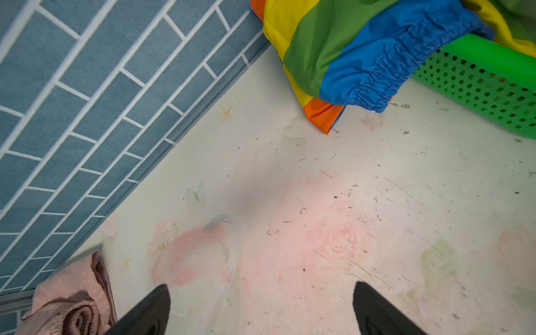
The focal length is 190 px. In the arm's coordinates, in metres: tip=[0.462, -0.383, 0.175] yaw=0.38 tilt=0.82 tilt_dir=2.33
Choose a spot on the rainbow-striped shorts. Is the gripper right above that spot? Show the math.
Rainbow-striped shorts: at (347, 52)
Spot straight below the gripper: (306, 257)
Gap right in the image ≈ 0.063 m
Gap up in the image ≈ 0.170 m
Image right, in the arm's axes = (cos(yaw), sin(yaw)) = (cos(0.38), sin(0.38)) = (0.929, 0.371)
Image up, in the arm's axes = (-sin(yaw), cos(yaw)) = (-0.371, 0.929)
Move = gap right · image right + gap up · image up = 0.063 · (0.929, 0.371) + 0.170 · (-0.371, 0.929) = (-0.005, 0.181) m
Target = tip + move = (0.462, -0.383) + (-0.005, 0.181) = (0.457, -0.202) m
Distance to move = √((-0.005)² + 0.181²) = 0.181 m
Lined up (within 0.02 m)? 0.181 ≥ 0.02, so no
